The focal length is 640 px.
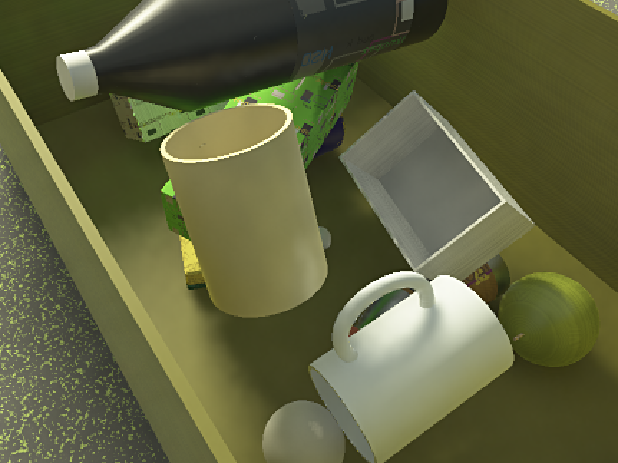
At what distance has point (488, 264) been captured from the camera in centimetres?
53.4

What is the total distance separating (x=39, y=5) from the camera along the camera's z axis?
590 mm

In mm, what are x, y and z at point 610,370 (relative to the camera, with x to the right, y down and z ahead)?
(238, 109, 538)

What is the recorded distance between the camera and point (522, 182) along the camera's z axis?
61.8cm

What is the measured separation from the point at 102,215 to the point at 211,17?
0.890 feet

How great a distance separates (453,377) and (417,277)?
6.3 cm

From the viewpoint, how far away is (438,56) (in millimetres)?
633

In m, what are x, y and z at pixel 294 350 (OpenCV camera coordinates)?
(-0.012, 0.096, 0.531)

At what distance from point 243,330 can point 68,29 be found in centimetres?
35.6

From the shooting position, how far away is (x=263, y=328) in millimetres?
542

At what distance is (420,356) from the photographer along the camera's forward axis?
15.65 inches

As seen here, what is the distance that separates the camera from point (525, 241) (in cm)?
61.7

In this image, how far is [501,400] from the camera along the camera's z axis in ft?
1.694

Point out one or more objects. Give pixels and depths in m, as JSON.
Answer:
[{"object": "bin", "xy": [433, 192], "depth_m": 0.542}, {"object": "mug", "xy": [407, 361], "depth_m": 0.396}, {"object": "ball", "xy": [303, 445], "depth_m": 0.428}, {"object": "bottle", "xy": [264, 27], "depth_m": 0.430}]
